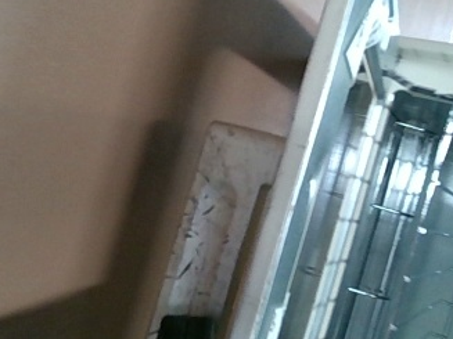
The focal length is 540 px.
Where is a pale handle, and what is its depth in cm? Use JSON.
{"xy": [201, 238], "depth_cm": 16.1}
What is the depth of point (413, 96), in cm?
29.6
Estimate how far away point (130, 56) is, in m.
0.172
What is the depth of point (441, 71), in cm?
28.7
